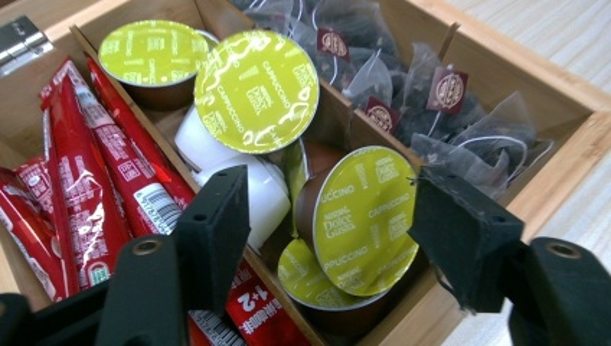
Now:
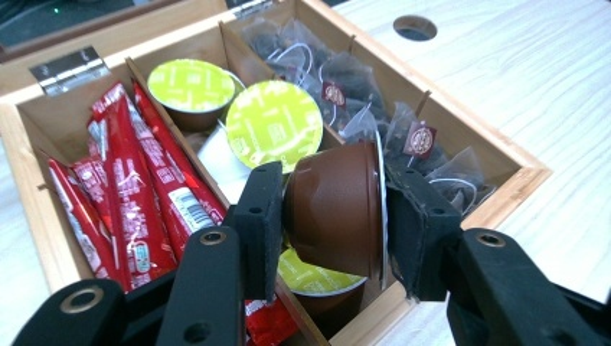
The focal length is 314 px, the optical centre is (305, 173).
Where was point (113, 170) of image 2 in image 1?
[58, 173]
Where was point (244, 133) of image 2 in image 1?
[218, 104]
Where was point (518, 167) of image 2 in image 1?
[588, 113]
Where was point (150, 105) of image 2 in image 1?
[108, 84]
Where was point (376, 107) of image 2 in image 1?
[388, 54]
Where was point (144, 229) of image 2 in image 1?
[102, 246]
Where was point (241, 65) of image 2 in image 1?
[217, 21]
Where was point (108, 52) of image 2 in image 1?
[50, 22]
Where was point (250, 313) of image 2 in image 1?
[251, 330]
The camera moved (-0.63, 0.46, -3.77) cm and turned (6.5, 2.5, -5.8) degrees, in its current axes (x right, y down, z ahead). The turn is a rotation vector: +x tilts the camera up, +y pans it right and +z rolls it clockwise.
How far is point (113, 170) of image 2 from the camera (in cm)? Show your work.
Match in image 1: (58, 173)
Lens distortion: small
Corrected for the turn = (58, 173) rotated by (-6.5, -2.5, 5.8) degrees = (34, 183)
Parallax in x = 34 - 113 = -79 px
Pixels from centre = 34 - 305 = -271 px
Depth = (focal length * move right - pixels from centre * move ahead) / parallax = (314 * (-0.63) - (-271) * (-3.77)) / (-79) = (-197.82 - 1021.67) / (-79) = -1219.49 / (-79) = 15.4 cm
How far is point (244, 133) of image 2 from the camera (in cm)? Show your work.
Match in image 1: (218, 104)
Lens distortion: small
Corrected for the turn = (218, 104) rotated by (-6.5, -2.5, 5.8) degrees = (211, 131)
Parallax in x = 211 - 244 = -33 px
Pixels from centre = 211 - 305 = -94 px
Depth = (focal length * move right - pixels from centre * move ahead) / parallax = (314 * (-0.63) - (-94) * (-3.77)) / (-33) = (-197.82 - 354.38) / (-33) = -552.2 / (-33) = 16.7 cm
